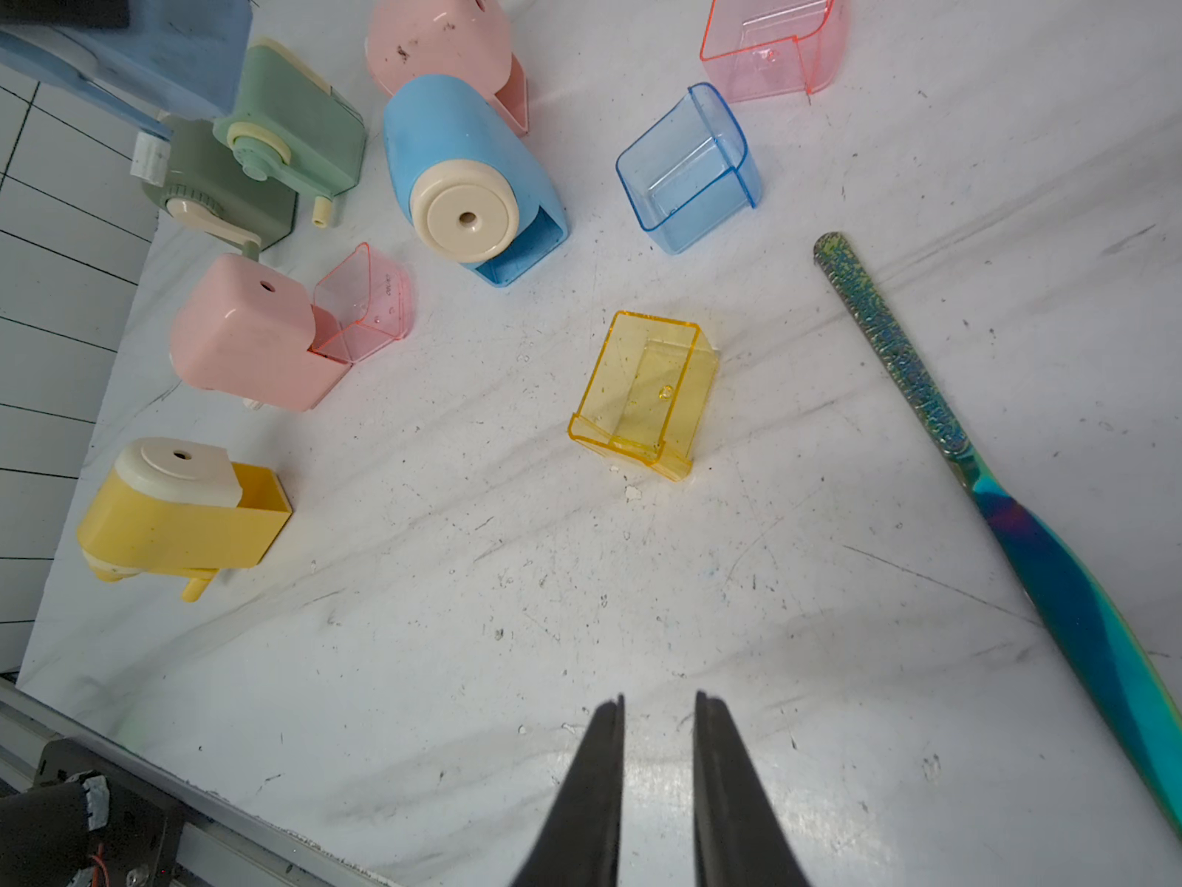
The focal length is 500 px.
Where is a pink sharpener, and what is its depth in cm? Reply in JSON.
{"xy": [238, 338], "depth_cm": 29.0}
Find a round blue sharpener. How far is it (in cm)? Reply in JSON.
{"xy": [445, 130], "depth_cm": 22.2}
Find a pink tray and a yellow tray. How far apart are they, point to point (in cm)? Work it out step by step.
Pink tray: pixel (773, 46), depth ≈ 24.9 cm
Yellow tray: pixel (645, 392), depth ≈ 24.4 cm
Difference across the image ≈ 17.4 cm
Depth difference = 24.9 - 24.4 = 0.5 cm
Total distance = sqrt(difference across the image^2 + depth difference^2) = sqrt(17.4^2 + 0.5^2) = 17.4 cm
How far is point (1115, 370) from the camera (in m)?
0.171
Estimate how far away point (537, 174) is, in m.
0.273
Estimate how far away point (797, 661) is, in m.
0.192
